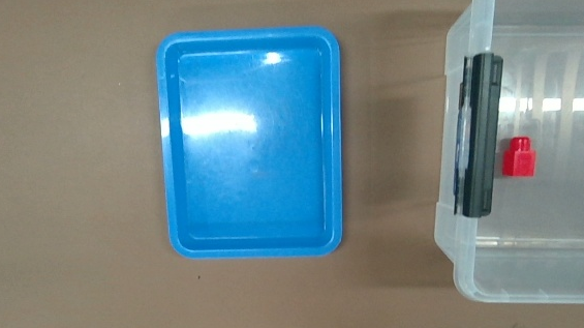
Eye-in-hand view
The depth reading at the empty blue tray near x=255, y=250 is 62 cm.
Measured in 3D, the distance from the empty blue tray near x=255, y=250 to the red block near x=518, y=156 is 41 cm.
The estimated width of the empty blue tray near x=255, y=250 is 27 cm.
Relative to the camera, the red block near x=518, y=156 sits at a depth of 57 cm.
